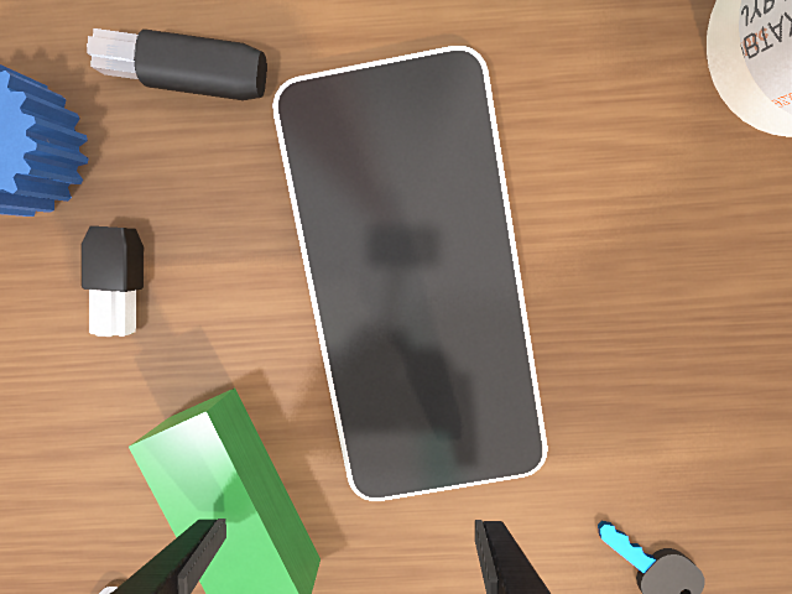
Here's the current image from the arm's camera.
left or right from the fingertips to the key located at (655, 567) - Right
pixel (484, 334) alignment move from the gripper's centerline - Right 2 inches, then up 2 inches
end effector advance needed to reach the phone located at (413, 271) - 1 inch
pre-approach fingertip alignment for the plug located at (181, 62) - Left 2 inches, then up 5 inches
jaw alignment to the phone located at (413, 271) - Right 1 inch, then up 3 inches
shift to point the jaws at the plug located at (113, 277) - Left 3 inches, then up 3 inches
